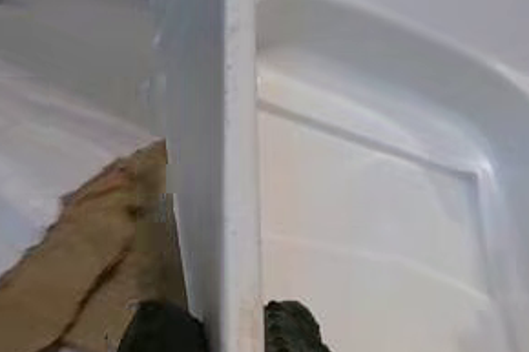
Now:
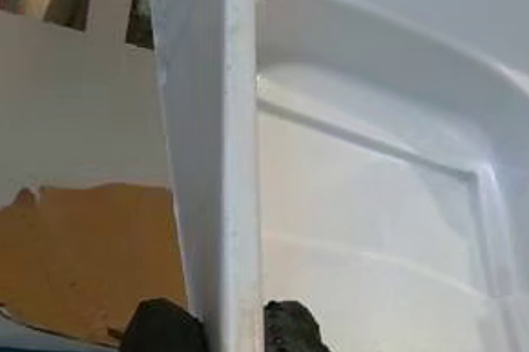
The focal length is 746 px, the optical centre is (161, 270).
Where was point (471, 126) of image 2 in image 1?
moved
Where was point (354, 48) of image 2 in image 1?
moved
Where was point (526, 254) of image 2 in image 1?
moved
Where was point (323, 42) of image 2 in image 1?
moved
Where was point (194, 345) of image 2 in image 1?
on the gripper
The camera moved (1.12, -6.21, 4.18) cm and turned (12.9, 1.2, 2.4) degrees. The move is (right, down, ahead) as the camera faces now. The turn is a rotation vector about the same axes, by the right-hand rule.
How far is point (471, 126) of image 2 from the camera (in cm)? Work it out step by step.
Match in image 1: it moved, so can't triangulate
Depth by eye ≈ 16.1 cm
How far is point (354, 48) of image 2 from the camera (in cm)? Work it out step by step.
Match in image 1: it moved, so can't triangulate
Depth by eye ≈ 14.4 cm
